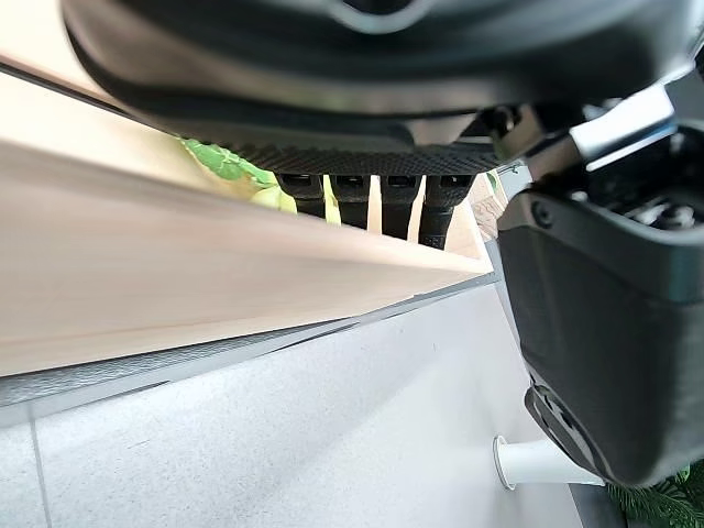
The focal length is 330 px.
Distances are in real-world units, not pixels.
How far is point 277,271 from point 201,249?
0.02 metres

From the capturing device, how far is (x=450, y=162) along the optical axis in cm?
7.5

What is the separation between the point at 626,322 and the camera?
5.6cm

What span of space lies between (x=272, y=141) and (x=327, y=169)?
0.73 inches

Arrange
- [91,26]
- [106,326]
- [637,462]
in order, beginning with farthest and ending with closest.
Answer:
[106,326], [637,462], [91,26]

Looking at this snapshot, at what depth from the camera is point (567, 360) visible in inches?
2.75

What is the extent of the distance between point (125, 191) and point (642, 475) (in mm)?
108

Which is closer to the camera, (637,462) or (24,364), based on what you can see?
(637,462)

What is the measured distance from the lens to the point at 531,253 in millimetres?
66

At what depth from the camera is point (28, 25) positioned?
160 millimetres

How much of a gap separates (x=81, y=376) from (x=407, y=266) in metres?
0.14

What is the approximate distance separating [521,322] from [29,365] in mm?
164

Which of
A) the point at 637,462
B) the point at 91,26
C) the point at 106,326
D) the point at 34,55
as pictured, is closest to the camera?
the point at 91,26

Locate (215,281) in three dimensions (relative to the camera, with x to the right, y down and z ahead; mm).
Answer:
(-43, 2, 91)

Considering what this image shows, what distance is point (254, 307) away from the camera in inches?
5.08

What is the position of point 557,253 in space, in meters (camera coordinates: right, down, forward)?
(0.034, -0.004, 0.061)

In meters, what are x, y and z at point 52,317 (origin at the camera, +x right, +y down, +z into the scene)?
(-0.082, 0.011, 0.085)

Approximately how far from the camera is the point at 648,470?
6.5 cm

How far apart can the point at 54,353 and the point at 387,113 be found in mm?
135

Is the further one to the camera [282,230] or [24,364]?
[24,364]

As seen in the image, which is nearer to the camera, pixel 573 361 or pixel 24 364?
pixel 573 361

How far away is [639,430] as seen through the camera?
0.207ft

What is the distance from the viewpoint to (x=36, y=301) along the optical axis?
0.247 ft
